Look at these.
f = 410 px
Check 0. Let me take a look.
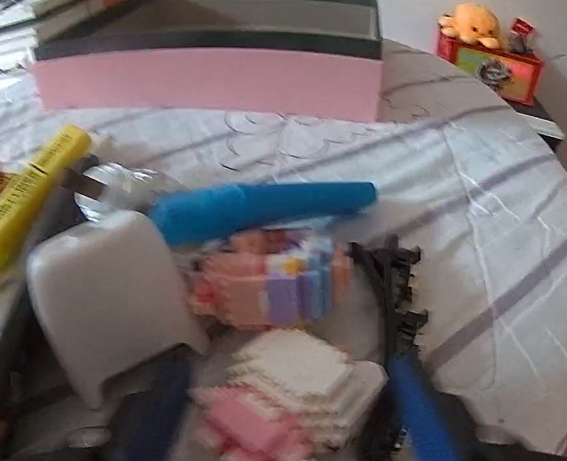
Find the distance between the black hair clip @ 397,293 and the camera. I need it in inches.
~5.8 inches
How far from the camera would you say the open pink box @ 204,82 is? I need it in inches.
~10.8 inches
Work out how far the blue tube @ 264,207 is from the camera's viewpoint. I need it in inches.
~6.0 inches
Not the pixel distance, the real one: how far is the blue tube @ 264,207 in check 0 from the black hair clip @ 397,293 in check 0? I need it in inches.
~2.3 inches
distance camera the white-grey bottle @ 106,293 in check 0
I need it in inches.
~4.5 inches
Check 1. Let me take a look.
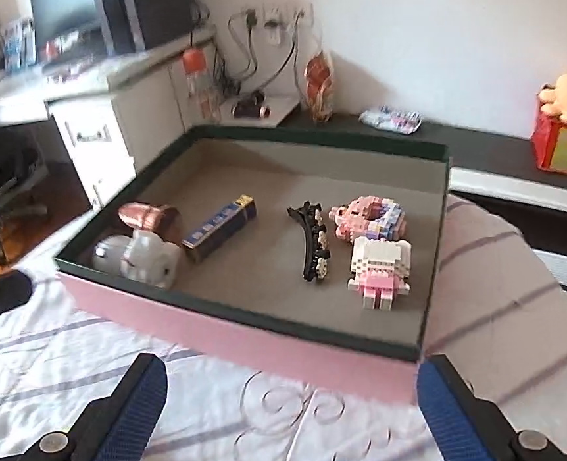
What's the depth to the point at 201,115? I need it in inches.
~49.4 inches
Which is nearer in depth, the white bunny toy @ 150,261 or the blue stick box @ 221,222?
The white bunny toy
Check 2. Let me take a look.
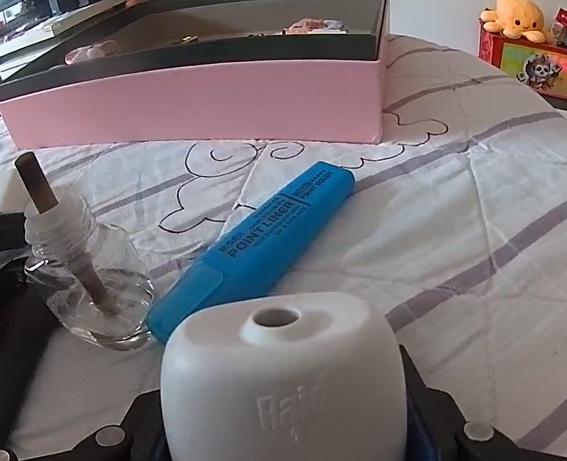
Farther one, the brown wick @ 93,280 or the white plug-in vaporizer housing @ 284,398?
The brown wick
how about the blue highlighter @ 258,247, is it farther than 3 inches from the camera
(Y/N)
Y
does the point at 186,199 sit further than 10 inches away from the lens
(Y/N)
N
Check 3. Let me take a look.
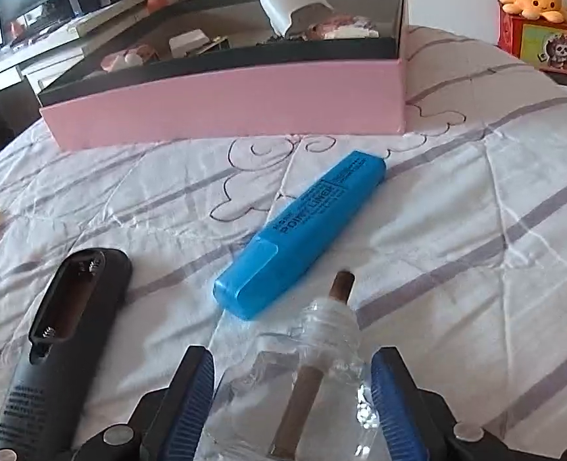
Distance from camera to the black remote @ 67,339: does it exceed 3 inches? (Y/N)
Y
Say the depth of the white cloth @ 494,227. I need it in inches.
~6.2 inches
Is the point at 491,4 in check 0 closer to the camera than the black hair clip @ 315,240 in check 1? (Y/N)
N
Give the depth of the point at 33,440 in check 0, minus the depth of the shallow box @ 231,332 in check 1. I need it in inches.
-5.2 inches
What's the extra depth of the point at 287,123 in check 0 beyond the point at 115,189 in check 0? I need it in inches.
~5.1 inches
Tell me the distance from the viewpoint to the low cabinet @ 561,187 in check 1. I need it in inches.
~35.1 inches
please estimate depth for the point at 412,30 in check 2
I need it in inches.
~45.4 inches
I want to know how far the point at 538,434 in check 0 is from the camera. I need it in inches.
~4.3 inches
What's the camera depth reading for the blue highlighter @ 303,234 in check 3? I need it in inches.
~6.4 inches
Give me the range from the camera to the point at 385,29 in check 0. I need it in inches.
~48.8 inches
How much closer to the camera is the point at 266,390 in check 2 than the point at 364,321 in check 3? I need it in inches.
2.7 inches
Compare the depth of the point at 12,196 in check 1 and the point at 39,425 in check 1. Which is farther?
The point at 12,196 in check 1
